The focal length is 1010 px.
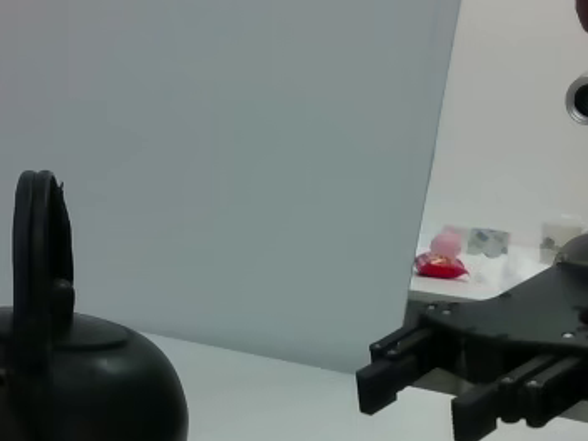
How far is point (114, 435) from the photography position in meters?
0.397

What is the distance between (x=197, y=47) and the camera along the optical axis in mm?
830

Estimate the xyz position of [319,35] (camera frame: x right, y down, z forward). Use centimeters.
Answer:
(1.9, -14.3, 81.2)

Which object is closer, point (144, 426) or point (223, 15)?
point (144, 426)

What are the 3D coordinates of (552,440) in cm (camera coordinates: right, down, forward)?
(17.3, 14.8, 69.8)

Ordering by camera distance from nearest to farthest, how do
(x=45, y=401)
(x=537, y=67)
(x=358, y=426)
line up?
1. (x=45, y=401)
2. (x=358, y=426)
3. (x=537, y=67)

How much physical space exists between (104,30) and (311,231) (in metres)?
0.238

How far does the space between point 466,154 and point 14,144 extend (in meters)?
1.519

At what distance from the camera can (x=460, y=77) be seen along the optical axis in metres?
2.248

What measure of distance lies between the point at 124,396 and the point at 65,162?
489mm

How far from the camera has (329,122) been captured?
0.817 metres

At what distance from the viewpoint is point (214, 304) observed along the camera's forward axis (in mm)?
851

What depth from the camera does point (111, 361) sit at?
41.1 centimetres

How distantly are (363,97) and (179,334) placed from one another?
0.820ft

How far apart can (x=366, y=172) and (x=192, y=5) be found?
7.61 inches

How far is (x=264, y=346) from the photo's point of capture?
84.7 cm

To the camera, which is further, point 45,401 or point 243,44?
point 243,44

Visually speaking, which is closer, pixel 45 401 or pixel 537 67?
pixel 45 401

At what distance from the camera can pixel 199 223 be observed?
84.5 cm

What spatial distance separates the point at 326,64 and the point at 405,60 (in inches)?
2.36

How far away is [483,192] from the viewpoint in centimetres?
225.0

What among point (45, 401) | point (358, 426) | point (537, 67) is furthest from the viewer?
point (537, 67)

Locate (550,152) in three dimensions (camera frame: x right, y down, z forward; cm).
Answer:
(53.2, -13.9, 221.3)
